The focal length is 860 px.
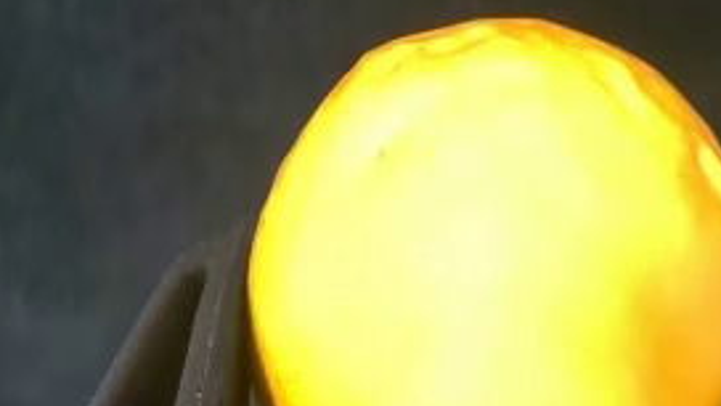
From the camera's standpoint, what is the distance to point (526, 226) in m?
0.089

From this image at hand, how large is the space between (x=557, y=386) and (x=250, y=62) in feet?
0.335

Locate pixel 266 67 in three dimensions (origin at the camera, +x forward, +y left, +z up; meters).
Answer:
(0.165, 0.017, 0.024)

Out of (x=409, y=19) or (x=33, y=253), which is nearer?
(x=409, y=19)

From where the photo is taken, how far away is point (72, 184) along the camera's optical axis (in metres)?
0.176

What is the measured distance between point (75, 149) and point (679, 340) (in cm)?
12.5

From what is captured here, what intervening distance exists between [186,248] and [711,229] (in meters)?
0.109

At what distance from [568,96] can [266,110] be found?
0.080 meters

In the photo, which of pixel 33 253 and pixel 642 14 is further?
pixel 33 253

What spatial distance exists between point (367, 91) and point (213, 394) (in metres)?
0.041

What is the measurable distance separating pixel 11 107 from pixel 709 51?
131 mm

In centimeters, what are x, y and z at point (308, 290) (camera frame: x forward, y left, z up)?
(9.8, 0.6, -1.0)

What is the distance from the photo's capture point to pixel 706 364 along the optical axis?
9.4 cm

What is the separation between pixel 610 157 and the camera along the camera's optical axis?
9.5 cm

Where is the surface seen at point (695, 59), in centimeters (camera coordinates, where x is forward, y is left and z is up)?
(15.4, -6.0, 2.6)

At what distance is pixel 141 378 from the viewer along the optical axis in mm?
102

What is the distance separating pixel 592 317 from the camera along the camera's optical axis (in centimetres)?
8.5

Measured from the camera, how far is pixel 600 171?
9.3 cm

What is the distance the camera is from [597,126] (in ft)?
0.317

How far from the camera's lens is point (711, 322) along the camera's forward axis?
3.71 inches
